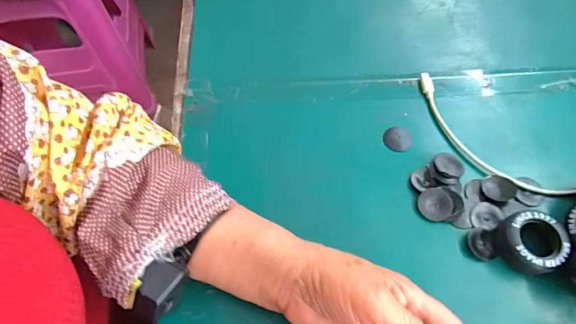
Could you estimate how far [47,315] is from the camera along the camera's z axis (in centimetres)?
19.7

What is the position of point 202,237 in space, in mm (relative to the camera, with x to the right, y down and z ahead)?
(-58, 51, 258)

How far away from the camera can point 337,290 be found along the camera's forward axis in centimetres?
22.5

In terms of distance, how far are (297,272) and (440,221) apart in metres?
0.16

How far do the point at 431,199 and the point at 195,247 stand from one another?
0.667 feet

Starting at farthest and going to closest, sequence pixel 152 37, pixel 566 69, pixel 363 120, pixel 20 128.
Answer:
pixel 152 37
pixel 566 69
pixel 363 120
pixel 20 128

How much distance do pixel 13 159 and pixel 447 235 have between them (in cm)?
31.9

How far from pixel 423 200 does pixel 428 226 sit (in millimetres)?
23

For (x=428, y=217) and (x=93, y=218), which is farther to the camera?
(x=428, y=217)

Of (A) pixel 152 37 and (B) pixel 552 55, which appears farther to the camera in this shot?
(A) pixel 152 37

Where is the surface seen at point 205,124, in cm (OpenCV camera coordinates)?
(-8.0, -3.6, 37.3)

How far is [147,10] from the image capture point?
5.263ft

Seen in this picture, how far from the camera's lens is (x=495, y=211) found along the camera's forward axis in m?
0.34

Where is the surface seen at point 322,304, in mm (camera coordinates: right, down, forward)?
(21, 86, 233)

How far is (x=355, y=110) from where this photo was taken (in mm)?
387

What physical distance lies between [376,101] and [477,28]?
172mm

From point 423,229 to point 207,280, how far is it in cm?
18.6

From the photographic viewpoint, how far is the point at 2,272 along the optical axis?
181 millimetres

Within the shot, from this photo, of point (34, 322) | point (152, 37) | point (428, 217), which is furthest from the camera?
point (152, 37)

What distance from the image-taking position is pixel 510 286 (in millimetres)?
309

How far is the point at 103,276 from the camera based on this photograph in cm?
23.8

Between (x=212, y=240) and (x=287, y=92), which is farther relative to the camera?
(x=287, y=92)

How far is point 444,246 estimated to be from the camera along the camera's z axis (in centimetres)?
32.4
